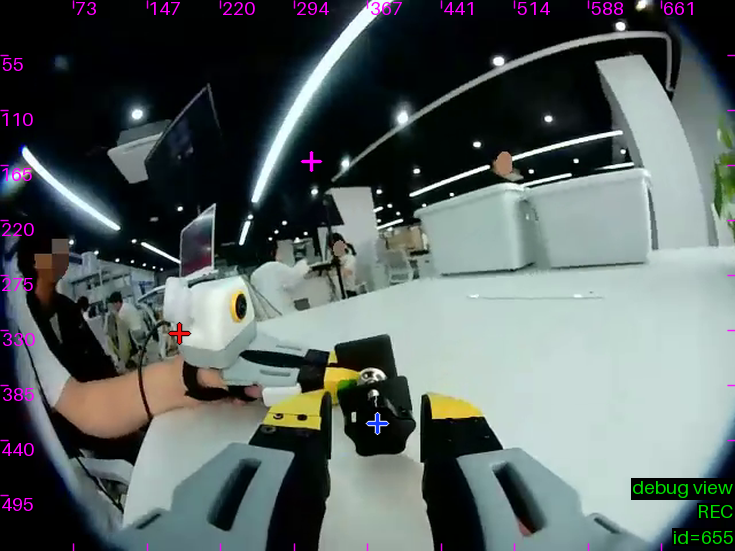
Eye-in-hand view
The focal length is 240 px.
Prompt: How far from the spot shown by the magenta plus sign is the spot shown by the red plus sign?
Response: 4.117 m

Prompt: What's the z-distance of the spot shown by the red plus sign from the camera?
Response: 0.136 m

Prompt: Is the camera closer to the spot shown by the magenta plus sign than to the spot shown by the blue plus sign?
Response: no

